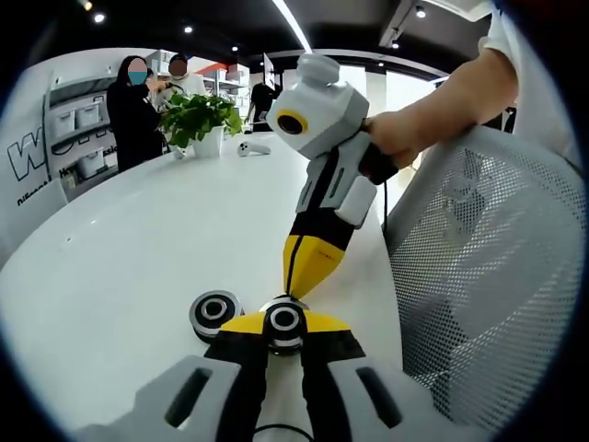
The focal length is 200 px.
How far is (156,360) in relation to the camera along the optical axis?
0.093 m

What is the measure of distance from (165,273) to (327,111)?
0.717ft

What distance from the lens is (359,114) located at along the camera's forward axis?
0.419ft

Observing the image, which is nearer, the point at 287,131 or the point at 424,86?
the point at 287,131

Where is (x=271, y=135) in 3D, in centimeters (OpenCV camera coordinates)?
(-14.3, -68.9, 138.8)

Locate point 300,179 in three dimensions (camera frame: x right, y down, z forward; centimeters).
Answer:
(2.3, -10.4, 43.3)

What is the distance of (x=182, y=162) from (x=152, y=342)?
78.3cm

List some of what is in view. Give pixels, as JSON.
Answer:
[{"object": "mesh chair", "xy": [479, 277]}]

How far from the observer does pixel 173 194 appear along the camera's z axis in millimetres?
378

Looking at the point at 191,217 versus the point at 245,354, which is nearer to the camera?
the point at 245,354

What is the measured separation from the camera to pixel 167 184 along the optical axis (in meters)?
0.447

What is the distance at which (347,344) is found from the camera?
7.4 cm

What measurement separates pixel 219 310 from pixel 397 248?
8.87 inches

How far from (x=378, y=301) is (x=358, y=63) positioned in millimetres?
6125

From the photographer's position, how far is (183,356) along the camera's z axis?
0.335ft

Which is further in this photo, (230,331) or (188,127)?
(188,127)

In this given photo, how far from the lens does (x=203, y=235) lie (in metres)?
0.240

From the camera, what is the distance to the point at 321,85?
0.403ft
